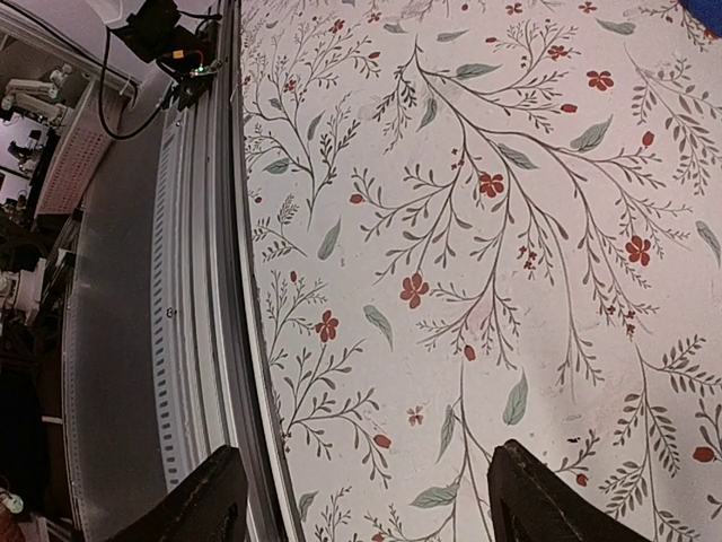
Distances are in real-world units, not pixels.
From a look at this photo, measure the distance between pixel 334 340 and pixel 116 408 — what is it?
13.84 inches

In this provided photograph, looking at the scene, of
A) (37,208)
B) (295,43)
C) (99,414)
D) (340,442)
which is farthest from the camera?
(37,208)

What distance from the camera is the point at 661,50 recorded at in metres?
0.155

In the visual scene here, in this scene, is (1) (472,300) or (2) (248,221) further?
(2) (248,221)

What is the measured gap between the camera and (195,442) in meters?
0.288

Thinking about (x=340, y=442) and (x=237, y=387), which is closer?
(x=340, y=442)

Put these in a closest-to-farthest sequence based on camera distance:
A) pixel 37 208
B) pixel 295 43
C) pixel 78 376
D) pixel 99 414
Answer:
pixel 295 43 < pixel 99 414 < pixel 78 376 < pixel 37 208

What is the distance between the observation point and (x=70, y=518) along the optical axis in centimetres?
52.6

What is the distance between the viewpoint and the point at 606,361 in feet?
0.487

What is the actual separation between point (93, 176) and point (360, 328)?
0.828m

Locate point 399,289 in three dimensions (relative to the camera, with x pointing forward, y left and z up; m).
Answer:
(0.219, -0.021, -0.012)

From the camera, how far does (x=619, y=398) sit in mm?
141

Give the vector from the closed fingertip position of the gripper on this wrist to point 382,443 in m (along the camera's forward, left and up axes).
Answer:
(0.107, -0.010, -0.045)

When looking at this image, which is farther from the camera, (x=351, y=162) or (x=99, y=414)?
(x=99, y=414)

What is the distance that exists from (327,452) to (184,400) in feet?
0.535

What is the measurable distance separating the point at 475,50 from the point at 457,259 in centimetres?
15.1

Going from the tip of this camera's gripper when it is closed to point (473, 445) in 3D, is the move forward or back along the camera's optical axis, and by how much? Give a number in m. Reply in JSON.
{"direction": "forward", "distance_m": 0.080}

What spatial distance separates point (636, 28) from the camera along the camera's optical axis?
166mm

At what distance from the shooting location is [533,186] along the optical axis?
0.618ft

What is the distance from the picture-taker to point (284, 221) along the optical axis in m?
0.288

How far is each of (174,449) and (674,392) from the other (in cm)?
37.7

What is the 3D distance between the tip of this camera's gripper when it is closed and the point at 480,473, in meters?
0.105

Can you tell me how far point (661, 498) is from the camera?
0.115 m

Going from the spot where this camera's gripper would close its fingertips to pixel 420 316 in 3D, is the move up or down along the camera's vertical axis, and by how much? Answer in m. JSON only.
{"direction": "up", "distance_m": 0.026}

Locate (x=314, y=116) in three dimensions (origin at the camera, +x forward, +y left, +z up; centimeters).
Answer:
(30.2, 4.0, 12.6)

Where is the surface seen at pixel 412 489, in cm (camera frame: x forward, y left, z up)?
(18.3, -2.7, -11.9)

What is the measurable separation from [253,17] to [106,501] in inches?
27.65
